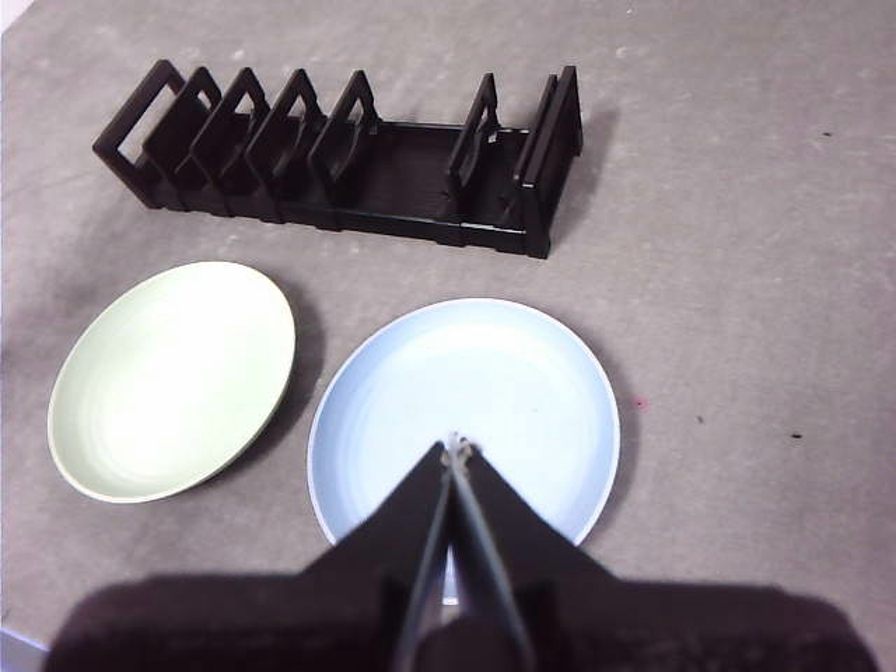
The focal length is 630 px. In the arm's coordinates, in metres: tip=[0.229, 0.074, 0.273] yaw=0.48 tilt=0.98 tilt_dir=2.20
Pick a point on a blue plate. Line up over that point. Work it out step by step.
Blue plate: pixel (469, 406)
Going straight down, the gripper lands at: (555, 644)
Offset right in the image ≈ -0.047 m
Offset up in the image ≈ 0.146 m
Image right, in the arm's axes = (cos(yaw), sin(yaw)) = (cos(0.48), sin(0.48)) = (0.887, 0.462)
Image up, in the arm's axes = (-sin(yaw), cos(yaw)) = (-0.462, 0.887)
Move = offset right × image right + offset up × image up = -0.047 × (0.887, 0.462) + 0.146 × (-0.462, 0.887) = (-0.109, 0.108) m
Goal = tip + move = (0.229, 0.074) + (-0.109, 0.108) = (0.120, 0.182) m
Distance to move = √((-0.109)² + 0.108²) = 0.153 m
Lined up to begin with (within 0.02 m)? 0.153 ≥ 0.02, so no
